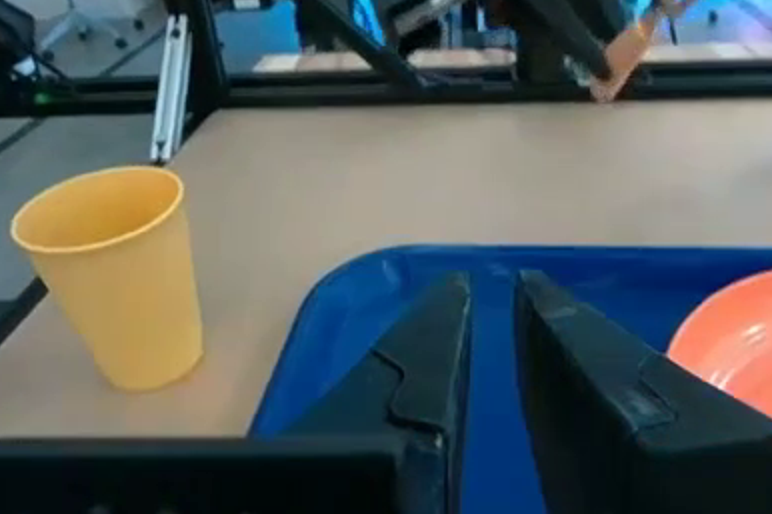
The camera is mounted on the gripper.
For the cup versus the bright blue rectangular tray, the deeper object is the bright blue rectangular tray.
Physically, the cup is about 0.12 metres in length.
